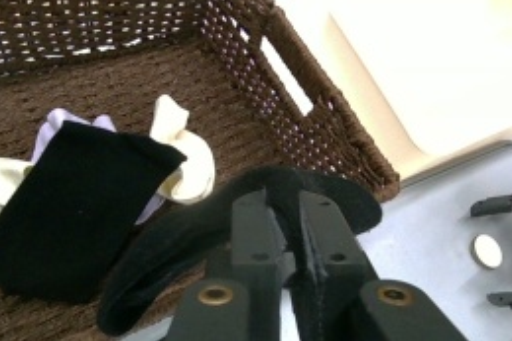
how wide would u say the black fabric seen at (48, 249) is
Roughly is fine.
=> 8 centimetres
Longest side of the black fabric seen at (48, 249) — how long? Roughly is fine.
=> 13 centimetres
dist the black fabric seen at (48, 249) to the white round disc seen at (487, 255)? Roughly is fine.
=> 41 centimetres
